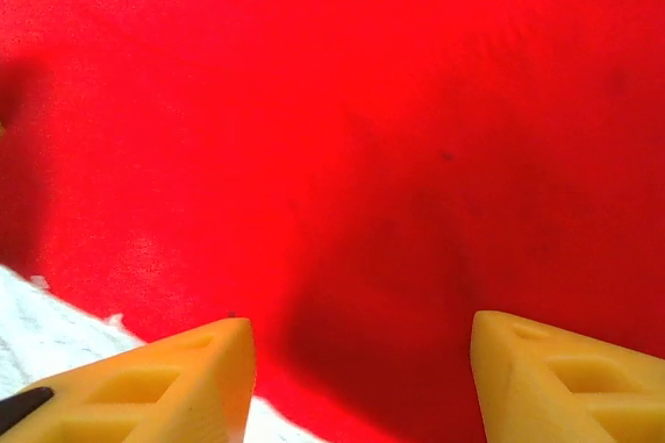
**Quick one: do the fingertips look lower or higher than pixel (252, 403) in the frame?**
higher

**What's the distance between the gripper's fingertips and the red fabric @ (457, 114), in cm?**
5.1 cm

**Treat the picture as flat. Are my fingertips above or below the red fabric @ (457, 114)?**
below

